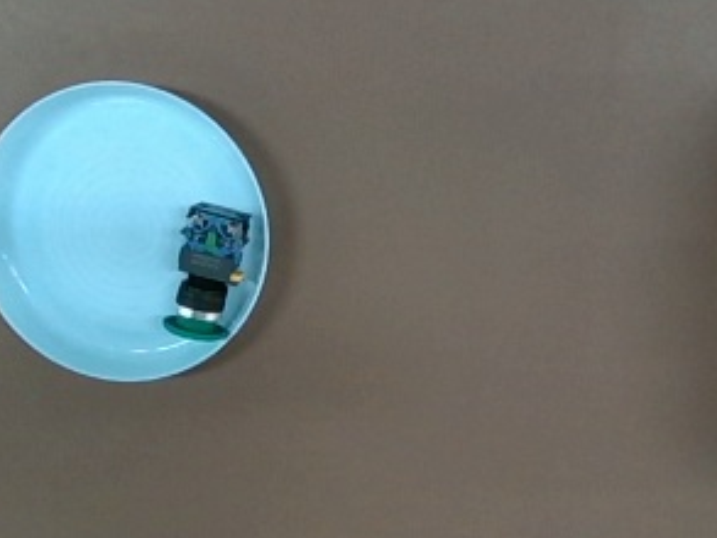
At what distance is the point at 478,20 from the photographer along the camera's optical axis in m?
0.545

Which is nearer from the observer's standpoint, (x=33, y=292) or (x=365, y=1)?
(x=365, y=1)

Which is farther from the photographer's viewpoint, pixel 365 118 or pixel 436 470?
pixel 436 470

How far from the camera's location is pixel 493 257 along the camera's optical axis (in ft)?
1.880

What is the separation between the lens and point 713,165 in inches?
21.53

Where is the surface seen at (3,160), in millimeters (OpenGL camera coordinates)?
(-216, 67, -582)

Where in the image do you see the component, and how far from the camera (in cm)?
(206, 270), 56.1 cm

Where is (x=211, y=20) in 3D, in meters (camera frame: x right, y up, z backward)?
(-0.087, 0.148, -0.562)

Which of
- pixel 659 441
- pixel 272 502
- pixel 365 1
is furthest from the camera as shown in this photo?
pixel 272 502

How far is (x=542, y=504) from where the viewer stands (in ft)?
1.976

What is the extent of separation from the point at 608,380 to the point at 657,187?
12.2 cm

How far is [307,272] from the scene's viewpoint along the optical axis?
0.588 m

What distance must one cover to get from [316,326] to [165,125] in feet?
0.504

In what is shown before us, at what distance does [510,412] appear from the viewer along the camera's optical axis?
0.592m

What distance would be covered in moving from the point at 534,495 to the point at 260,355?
19.4cm

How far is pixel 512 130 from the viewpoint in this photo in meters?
0.556

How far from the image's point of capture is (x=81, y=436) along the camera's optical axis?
0.628 meters

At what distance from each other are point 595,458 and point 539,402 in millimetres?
51

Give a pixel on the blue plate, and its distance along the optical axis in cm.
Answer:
[67,233], 59.6 cm
